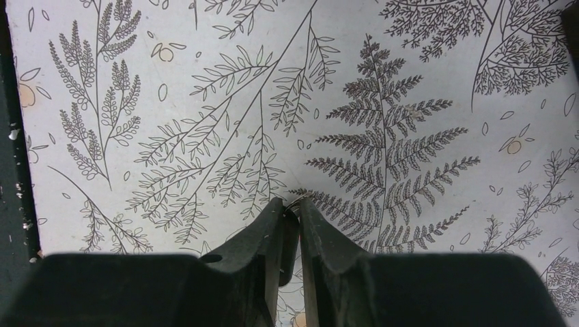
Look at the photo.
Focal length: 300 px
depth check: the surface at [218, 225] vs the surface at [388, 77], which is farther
surface at [218, 225]

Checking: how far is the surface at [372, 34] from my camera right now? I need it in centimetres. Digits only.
13.0

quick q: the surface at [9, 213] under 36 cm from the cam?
yes

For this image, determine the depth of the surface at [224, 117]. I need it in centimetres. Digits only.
14.0

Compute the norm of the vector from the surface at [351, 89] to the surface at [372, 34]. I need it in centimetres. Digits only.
2.5

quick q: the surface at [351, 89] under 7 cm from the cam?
no

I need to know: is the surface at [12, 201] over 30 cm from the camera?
no

